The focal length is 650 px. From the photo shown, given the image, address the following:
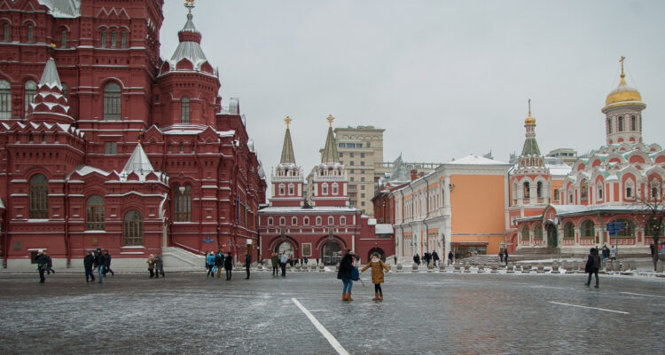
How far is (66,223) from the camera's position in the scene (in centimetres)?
4484

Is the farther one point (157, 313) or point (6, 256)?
point (6, 256)

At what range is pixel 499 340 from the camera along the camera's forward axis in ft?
34.6

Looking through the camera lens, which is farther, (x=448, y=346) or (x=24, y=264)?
(x=24, y=264)

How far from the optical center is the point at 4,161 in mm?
45625

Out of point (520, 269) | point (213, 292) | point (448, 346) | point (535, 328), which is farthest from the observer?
point (520, 269)

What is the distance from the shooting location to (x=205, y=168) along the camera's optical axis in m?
49.5

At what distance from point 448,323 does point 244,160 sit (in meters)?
55.8

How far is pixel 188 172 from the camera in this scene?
49562 mm

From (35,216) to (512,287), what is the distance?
34.8 metres

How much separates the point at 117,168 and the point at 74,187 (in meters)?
5.25

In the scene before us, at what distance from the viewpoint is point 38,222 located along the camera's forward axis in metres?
44.7

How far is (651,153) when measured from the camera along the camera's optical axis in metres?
54.4

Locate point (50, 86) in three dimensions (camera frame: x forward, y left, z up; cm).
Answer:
(4684, 2044, 658)

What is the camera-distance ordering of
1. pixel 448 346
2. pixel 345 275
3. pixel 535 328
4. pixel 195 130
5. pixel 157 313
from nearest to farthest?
1. pixel 448 346
2. pixel 535 328
3. pixel 157 313
4. pixel 345 275
5. pixel 195 130

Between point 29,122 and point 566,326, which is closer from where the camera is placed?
point 566,326

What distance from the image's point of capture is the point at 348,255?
1775 centimetres

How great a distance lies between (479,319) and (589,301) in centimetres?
571

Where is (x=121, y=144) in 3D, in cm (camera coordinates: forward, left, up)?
(4962, 1615, 255)

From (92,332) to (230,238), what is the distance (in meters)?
39.7

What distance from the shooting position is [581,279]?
99.7 ft

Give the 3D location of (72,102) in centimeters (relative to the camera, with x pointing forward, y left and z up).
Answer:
(5056, 2033, 585)

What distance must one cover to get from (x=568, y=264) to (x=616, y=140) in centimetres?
2227
